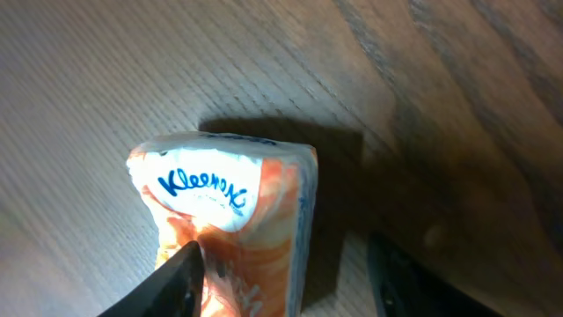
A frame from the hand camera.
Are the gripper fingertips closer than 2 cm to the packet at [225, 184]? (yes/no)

No.

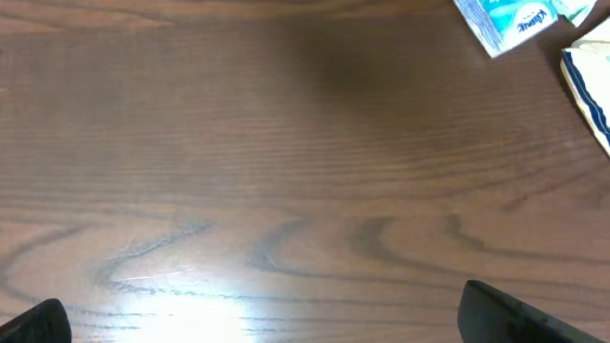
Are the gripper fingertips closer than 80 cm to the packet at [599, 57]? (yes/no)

Yes.

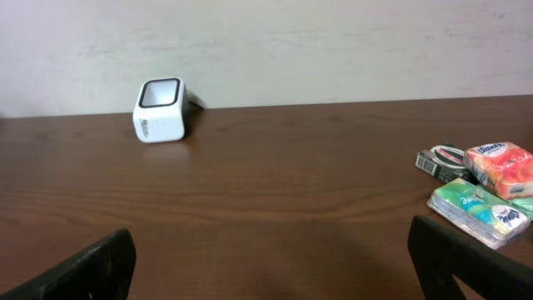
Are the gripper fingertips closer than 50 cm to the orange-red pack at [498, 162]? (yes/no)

Yes.

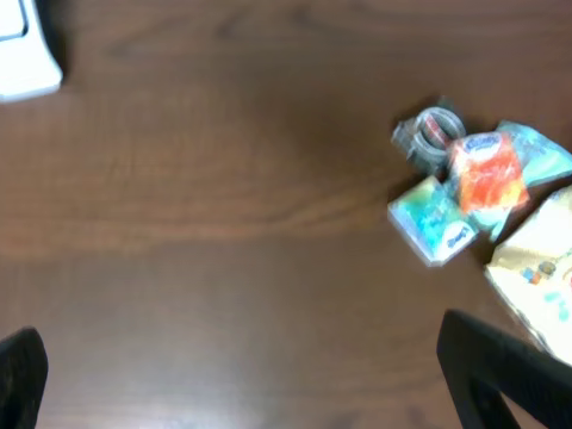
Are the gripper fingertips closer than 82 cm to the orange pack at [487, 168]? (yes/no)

Yes.

